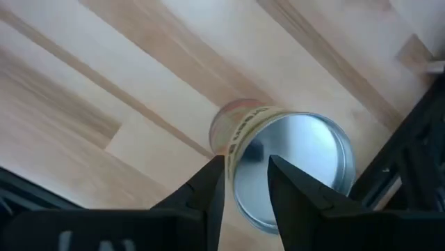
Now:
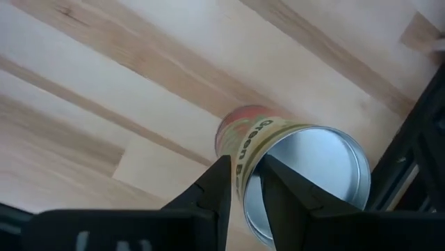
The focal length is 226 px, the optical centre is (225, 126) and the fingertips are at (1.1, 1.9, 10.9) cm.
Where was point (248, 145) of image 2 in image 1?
[242, 127]
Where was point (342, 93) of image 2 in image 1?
[337, 100]
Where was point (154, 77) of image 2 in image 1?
[160, 57]
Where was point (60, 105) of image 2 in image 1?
[62, 69]
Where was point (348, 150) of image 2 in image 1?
[336, 140]
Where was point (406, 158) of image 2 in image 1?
[389, 170]
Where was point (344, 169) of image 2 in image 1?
[331, 160]
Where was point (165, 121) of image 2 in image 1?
[164, 102]
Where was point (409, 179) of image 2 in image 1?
[390, 192]
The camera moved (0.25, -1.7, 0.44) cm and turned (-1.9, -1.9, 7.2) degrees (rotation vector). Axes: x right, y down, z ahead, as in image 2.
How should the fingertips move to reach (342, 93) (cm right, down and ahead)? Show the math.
Same point in image 1: (337, 100)
Lens distortion: small
Corrected for the turn = (337, 100) rotated by (1.9, 1.9, -7.2) degrees = (342, 77)
Shift in y = 77 − 93 = -16 px
Pixels from centre = 77 − 126 = -49 px
Depth = (focal length × move down − pixels from centre × move ahead) ÷ shift = (226 × (-1.7) − (-49) × 0.44) ÷ (-16) = (-384.2 − (-21.56)) ÷ (-16) = -362.64 ÷ (-16) = 22.7 cm
Right of the camera = (x − centre x) × depth ÷ focal length = (342 − 225) × 22.7 ÷ 226 = 11.8 cm
Down from the camera = (y − centre y) × depth ÷ focal length = (93 − 126) × 22.7 ÷ 226 = -3.3 cm
From the fingertips = (right, down, depth) − fingertips = (11.8, -3.3, 22.7) − (1.1, 1.9, 10.9) = (10.7, -5.2, 11.8) cm
Would closing now pinch that exact spot? no
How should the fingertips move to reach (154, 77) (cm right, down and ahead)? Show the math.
Same point in image 1: (160, 57)
Lens distortion: small
Corrected for the turn = (160, 57) rotated by (1.9, 1.9, -7.2) degrees = (159, 58)
Shift in y = 58 − 77 = -19 px
Pixels from centre = 58 − 126 = -68 px
Depth = (focal length × move down − pixels from centre × move ahead) ÷ shift = (226 × (-1.7) − (-68) × 0.44) ÷ (-19) = (-384.2 − (-29.92)) ÷ (-19) = -354.28 ÷ (-19) = 18.6 cm
Right of the camera = (x − centre x) × depth ÷ focal length = (154 − 225) × 18.6 ÷ 226 = -5.8 cm
Down from the camera = (y − centre y) × depth ÷ focal length = (77 − 126) × 18.6 ÷ 226 = -4.0 cm
From the fingertips = (right, down, depth) − fingertips = (-5.8, -4.0, 18.6) − (1.1, 1.9, 10.9) = (-6.9, -5.9, 7.7) cm
Would closing now pinch that exact spot? no
